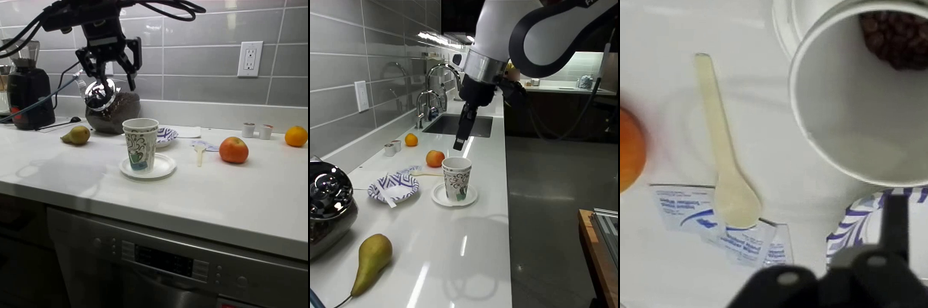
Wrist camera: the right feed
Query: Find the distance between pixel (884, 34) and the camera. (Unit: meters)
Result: 0.312 meters
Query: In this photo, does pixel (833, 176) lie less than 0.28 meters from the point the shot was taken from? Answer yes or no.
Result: no
